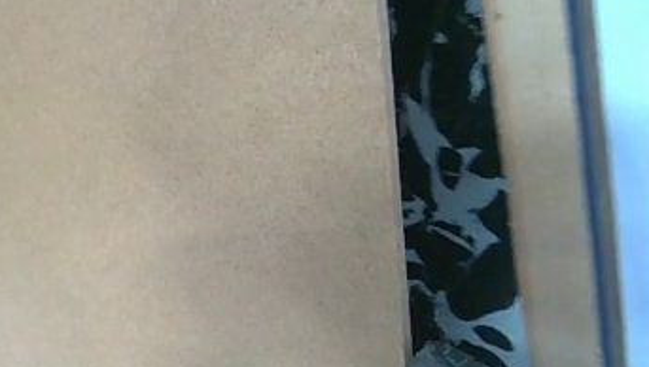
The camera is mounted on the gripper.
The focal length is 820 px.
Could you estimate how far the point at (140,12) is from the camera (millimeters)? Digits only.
210

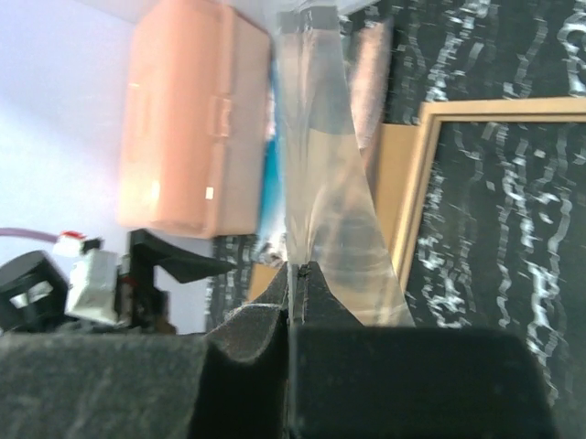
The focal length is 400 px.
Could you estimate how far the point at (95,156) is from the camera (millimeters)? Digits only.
785

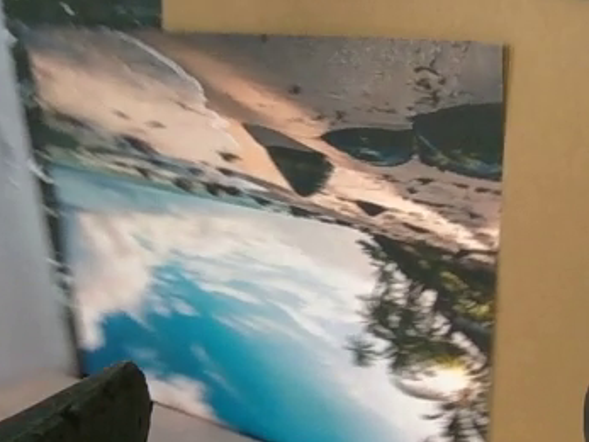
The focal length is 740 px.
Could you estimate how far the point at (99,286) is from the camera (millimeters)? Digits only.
626

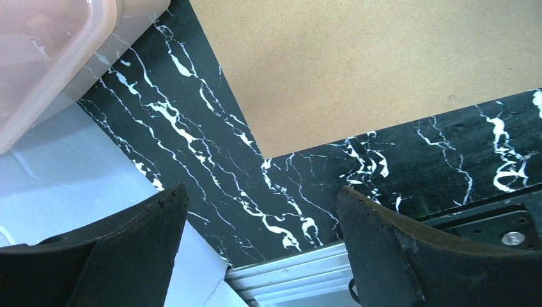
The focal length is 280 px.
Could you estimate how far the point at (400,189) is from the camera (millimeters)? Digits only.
303

